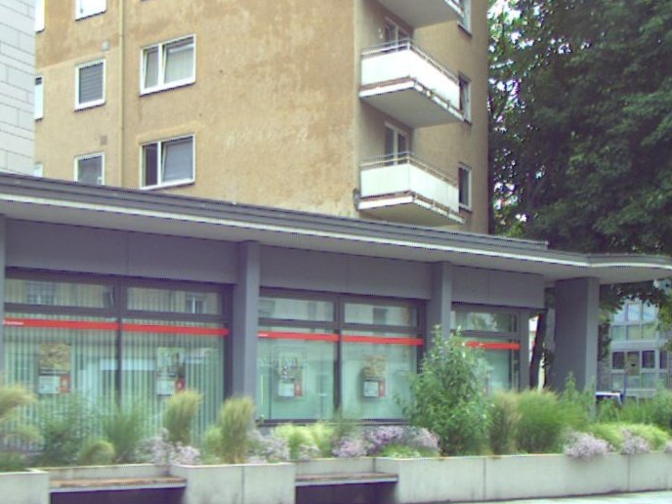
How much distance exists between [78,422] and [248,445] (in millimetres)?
2804

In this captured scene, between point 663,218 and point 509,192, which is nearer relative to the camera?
point 663,218

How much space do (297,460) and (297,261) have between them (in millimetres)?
5766

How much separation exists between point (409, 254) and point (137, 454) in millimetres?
10053

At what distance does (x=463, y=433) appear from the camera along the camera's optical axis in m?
17.5

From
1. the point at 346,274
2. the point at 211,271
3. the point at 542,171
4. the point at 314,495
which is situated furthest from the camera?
the point at 542,171

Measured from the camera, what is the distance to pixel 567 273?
81.9 feet

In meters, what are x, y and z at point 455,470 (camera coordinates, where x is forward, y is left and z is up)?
(15.75, -1.89, -3.38)

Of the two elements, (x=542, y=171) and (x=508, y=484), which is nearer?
(x=508, y=484)

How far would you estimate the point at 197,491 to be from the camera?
1255 centimetres

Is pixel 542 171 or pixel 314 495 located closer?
pixel 314 495

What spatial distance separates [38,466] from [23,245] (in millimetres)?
5477

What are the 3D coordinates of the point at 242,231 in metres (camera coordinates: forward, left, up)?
(18.31, 1.77, 0.38)

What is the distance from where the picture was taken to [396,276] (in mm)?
21168

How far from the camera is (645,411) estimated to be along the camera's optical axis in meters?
20.6

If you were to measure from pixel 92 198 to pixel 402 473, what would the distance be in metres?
6.49

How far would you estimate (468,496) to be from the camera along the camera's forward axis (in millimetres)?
15189

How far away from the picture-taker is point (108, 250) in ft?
54.8

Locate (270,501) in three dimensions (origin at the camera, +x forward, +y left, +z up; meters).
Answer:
(13.23, 0.90, -3.34)

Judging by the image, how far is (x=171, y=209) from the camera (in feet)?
54.0

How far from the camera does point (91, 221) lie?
54.3 ft

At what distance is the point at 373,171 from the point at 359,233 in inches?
227

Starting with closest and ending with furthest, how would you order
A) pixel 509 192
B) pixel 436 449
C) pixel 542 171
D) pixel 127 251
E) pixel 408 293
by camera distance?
pixel 436 449
pixel 127 251
pixel 408 293
pixel 542 171
pixel 509 192
